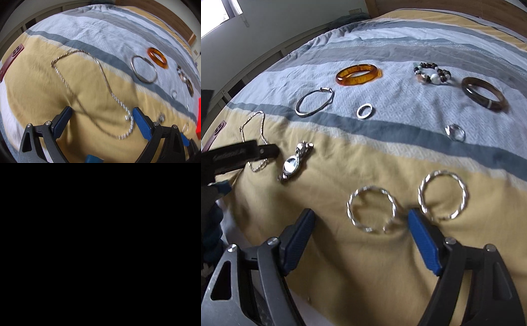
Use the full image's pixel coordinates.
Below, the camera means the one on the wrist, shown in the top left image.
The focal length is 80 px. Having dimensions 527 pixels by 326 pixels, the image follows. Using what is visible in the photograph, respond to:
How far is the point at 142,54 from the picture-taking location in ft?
0.54

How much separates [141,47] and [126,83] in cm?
14.1

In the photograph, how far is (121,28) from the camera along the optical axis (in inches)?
8.57

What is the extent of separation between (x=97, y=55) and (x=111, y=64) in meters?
0.03

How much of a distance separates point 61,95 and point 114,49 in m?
0.13

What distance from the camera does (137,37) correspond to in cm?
20.7

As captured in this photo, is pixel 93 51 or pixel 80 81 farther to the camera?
pixel 93 51

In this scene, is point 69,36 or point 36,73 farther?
point 69,36

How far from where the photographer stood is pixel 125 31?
0.21 meters

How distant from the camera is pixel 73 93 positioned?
3.83 inches

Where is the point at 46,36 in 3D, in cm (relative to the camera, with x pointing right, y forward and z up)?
(-15.5, 13.8, 13.6)

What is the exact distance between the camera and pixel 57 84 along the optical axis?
9.8 centimetres

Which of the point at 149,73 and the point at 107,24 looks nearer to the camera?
the point at 149,73

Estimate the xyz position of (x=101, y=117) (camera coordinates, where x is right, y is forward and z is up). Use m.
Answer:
(0.000, 0.092, -0.040)

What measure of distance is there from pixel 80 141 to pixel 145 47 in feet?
0.86

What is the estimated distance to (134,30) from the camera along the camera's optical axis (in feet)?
0.77

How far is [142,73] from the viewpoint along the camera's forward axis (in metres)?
0.14
